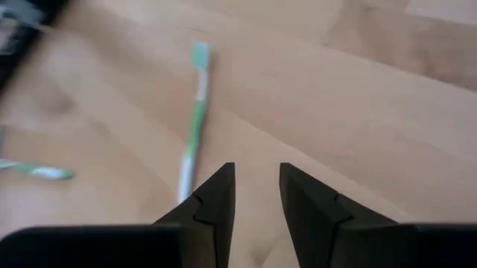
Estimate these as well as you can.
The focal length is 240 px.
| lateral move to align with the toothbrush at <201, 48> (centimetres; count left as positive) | 5.0 |
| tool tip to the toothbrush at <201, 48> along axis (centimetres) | 18.4 |
